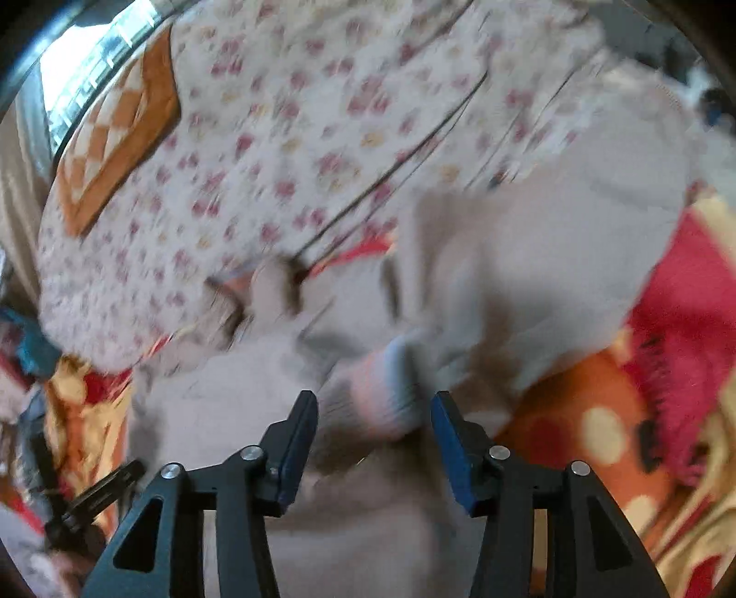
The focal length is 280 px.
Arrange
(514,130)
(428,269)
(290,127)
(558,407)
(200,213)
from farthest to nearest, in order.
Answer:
(200,213), (290,127), (514,130), (428,269), (558,407)

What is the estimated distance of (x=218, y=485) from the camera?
0.201 feet

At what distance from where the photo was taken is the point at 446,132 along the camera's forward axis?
0.27 m

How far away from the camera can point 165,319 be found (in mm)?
404

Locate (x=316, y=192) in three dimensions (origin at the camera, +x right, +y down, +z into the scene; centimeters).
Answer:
(-6.6, -16.2, 31.3)

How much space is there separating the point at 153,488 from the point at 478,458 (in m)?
0.10

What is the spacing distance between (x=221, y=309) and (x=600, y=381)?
1.312ft

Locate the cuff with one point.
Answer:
(382, 391)

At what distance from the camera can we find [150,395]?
31.2 centimetres

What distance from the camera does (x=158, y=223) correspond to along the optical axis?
344 mm

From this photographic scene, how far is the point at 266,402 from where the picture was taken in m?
0.23

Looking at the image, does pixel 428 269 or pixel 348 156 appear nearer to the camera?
pixel 428 269

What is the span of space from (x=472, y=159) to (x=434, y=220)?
0.513 ft

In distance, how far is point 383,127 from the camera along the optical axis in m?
0.28

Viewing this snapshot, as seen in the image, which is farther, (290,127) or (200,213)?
(200,213)

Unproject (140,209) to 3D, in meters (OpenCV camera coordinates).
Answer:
(-0.392, -0.198, 0.334)

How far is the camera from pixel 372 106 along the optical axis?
0.27m

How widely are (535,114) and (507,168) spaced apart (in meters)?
0.10
